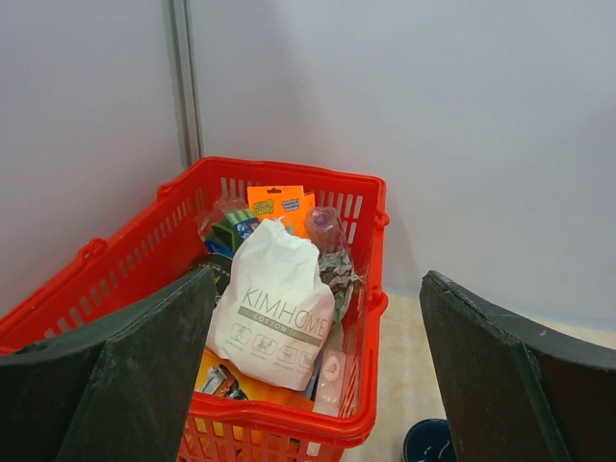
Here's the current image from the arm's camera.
[request] The spot at (x=278, y=24) — depth?
[reply] 553 millimeters or so.
[request] How far back from the lens is the spot at (x=241, y=366)?
[reply] Around 377 millimeters.
[request] How far are the spot at (x=25, y=120) and the spot at (x=557, y=273) from each other?
[reply] About 803 millimeters.
[request] distance camera the spot at (x=106, y=139)
[reply] I'd say 479 millimeters.
[request] Which is closest to the camera between the spot at (x=25, y=120) and the spot at (x=193, y=134)?
[reply] Closer: the spot at (x=25, y=120)
[request] What's the distance from my viewpoint to the spot at (x=466, y=342)?
[reply] Its depth is about 102 millimeters.
[request] I'd like the distance from the camera to the spot at (x=557, y=273).
[reply] Around 667 millimeters.
[request] Can you measure the spot at (x=193, y=134) to the spot at (x=278, y=24)?
[reply] The distance is about 232 millimeters.
